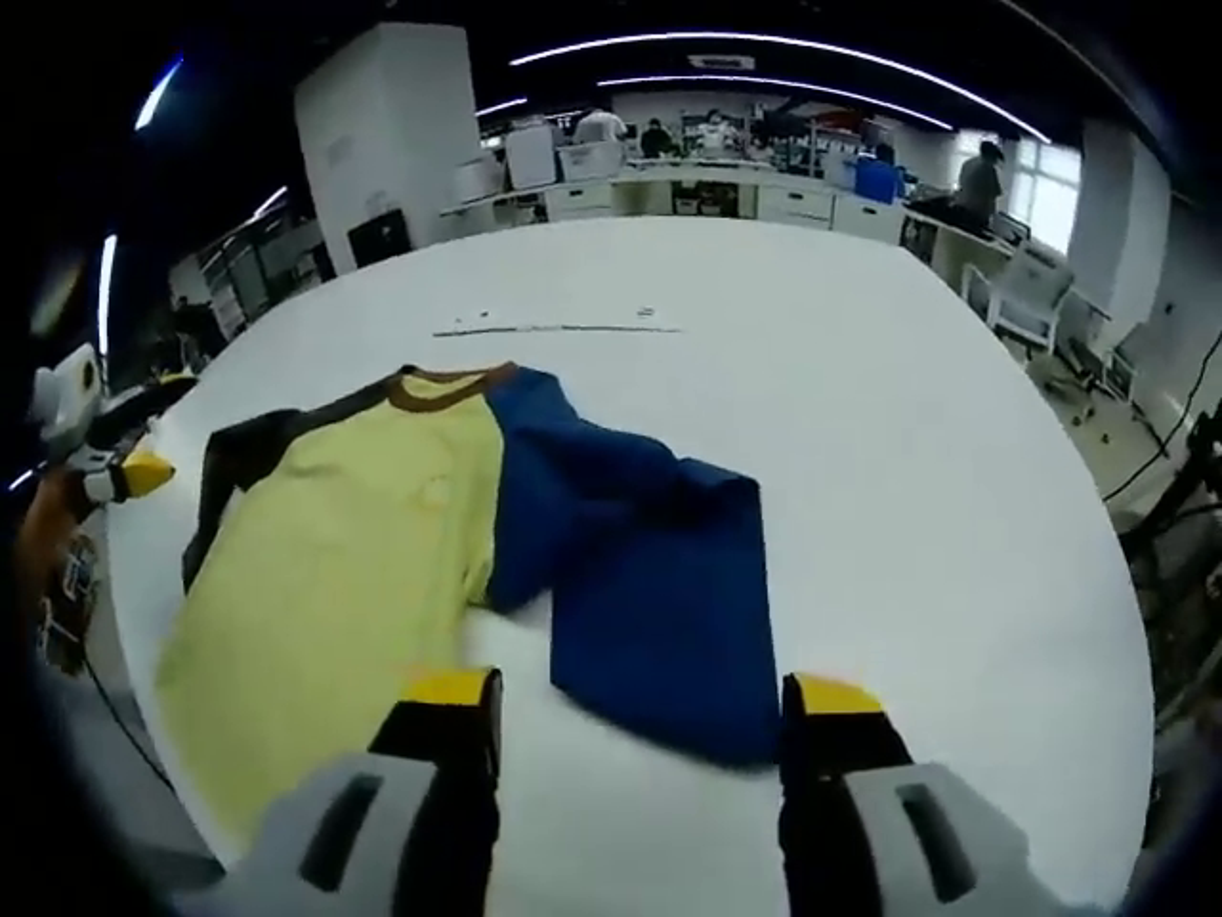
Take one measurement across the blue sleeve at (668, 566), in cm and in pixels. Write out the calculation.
Actual span ≈ 13.0 cm
Edges: (495, 568), (764, 566)
Apparent span = √((764 - 495)² + (568 - 566)²) = 269 px
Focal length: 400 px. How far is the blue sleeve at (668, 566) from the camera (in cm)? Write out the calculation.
Depth = focal length · actual span / apparent span = 400 · 13.0 / 269 = 19.3 cm
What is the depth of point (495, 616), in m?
0.185
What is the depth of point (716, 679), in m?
0.147
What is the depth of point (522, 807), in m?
0.123
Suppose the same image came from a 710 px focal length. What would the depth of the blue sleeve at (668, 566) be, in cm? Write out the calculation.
Depth = focal length · actual span / apparent span = 710 · 13.0 / 269 = 34.3 cm
